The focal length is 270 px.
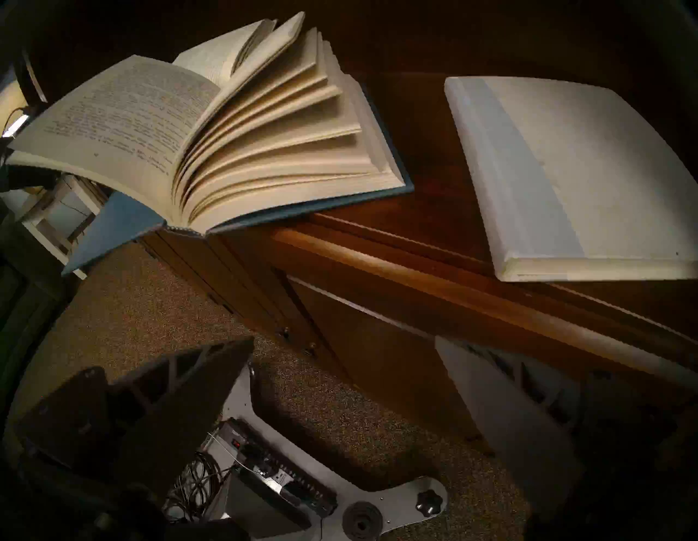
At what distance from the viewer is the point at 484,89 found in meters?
0.216

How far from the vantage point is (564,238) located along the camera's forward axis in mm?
111

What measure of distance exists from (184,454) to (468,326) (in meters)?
0.151

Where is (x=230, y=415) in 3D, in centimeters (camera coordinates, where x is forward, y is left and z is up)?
(75.6, 34.6, -44.9)

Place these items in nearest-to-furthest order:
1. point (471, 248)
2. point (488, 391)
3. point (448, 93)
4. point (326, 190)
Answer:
1. point (488, 391)
2. point (471, 248)
3. point (326, 190)
4. point (448, 93)

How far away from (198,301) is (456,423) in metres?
1.124

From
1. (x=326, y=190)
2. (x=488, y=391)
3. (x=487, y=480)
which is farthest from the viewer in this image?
(x=487, y=480)

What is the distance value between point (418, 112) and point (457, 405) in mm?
345

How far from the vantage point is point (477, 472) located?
2.042ft

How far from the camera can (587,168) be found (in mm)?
133

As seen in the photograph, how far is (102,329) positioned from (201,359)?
1.666 metres

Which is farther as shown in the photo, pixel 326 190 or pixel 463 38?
pixel 463 38

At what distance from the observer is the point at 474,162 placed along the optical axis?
163mm

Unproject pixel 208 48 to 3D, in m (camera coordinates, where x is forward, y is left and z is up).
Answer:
(0.358, 0.218, 0.355)

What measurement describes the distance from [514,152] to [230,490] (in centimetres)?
83.8

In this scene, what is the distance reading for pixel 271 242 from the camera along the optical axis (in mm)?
212

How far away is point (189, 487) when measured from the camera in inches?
24.93

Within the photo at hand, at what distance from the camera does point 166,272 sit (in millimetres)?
1312

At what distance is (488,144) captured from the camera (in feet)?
0.536

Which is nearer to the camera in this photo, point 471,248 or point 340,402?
point 471,248

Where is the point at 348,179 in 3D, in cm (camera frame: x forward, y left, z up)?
(17.0, -0.3, 5.7)

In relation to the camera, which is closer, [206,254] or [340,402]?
[206,254]

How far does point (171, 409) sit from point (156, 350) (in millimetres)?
1285
